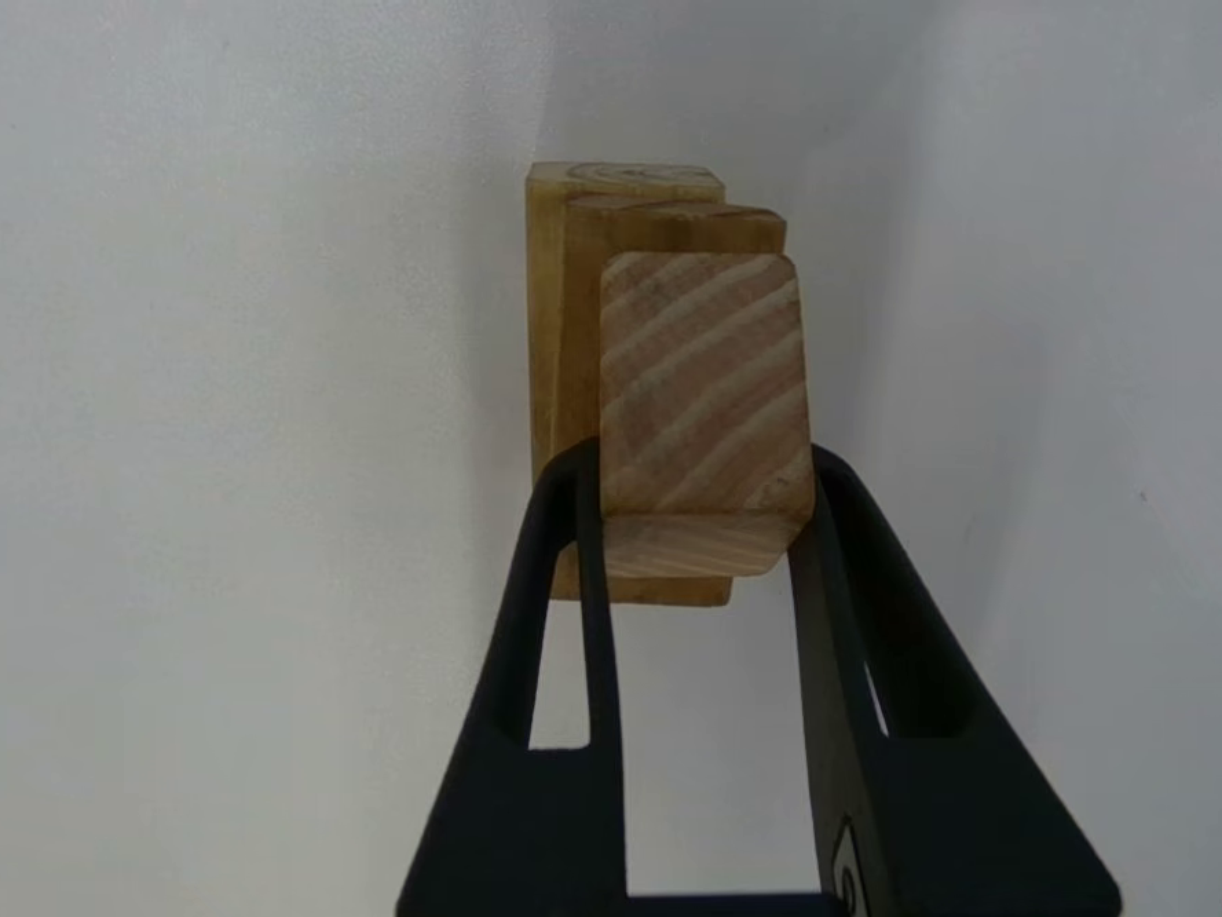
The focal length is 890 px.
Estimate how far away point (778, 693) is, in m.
0.20
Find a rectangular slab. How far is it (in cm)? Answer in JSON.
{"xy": [582, 318], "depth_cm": 11.9}
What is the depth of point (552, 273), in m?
0.12
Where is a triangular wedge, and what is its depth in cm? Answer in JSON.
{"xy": [703, 399], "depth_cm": 10.7}
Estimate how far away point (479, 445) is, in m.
0.17
